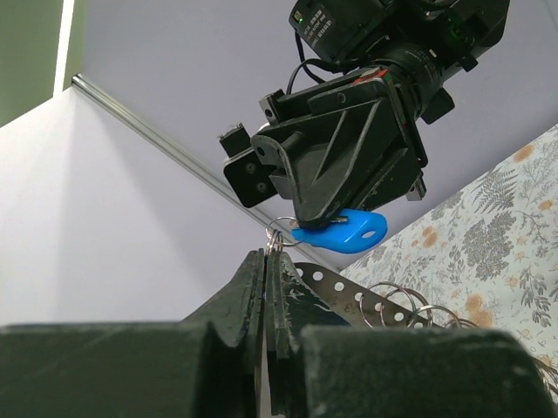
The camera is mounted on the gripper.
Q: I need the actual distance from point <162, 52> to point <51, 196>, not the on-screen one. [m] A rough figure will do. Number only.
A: 0.43
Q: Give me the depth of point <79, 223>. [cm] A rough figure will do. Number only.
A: 85
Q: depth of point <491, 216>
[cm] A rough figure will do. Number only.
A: 67
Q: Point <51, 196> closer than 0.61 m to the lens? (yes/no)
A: No
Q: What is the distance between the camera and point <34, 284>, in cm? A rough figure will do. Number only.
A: 73
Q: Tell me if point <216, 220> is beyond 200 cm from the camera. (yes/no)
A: No
